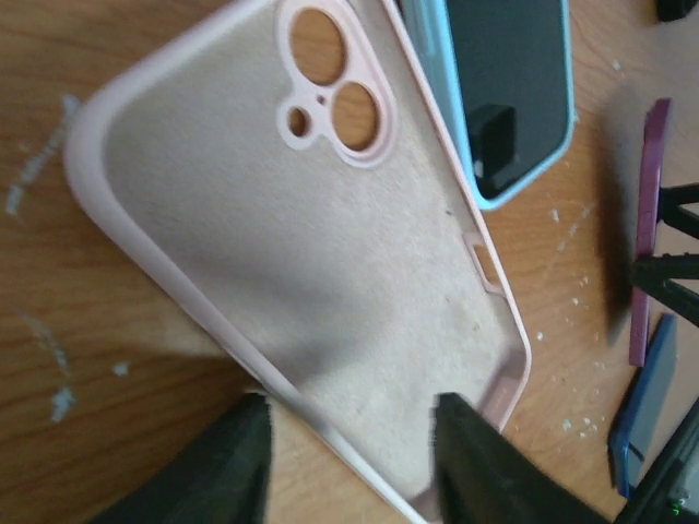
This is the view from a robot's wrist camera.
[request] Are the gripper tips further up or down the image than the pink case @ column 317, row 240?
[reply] Down
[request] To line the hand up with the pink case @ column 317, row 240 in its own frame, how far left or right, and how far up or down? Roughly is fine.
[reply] Left by 1 centimetre, then up by 3 centimetres
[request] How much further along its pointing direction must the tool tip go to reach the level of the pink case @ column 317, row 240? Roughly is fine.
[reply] 2 centimetres
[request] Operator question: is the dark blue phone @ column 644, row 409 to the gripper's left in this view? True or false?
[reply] False
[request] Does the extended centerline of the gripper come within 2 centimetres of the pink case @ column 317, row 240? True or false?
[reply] False
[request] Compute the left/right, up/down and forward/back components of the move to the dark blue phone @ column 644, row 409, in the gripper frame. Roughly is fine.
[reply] Right by 22 centimetres, then down by 16 centimetres, then forward by 17 centimetres
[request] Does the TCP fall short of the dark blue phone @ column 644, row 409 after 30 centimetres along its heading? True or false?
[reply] False
